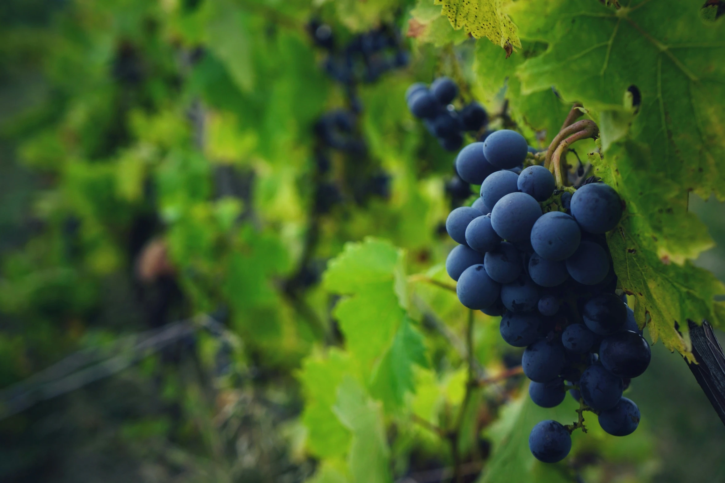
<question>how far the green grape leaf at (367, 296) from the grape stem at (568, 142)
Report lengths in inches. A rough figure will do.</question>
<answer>Looks like 4 inches.</answer>
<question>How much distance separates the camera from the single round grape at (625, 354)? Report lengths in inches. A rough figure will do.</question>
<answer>It's 6 inches away.</answer>
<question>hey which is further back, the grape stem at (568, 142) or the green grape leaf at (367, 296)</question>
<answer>The green grape leaf is more distant.</answer>
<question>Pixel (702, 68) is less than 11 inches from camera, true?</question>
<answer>yes</answer>
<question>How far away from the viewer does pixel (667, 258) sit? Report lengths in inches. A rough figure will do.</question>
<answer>Pixel (667, 258) sits about 5 inches away.</answer>
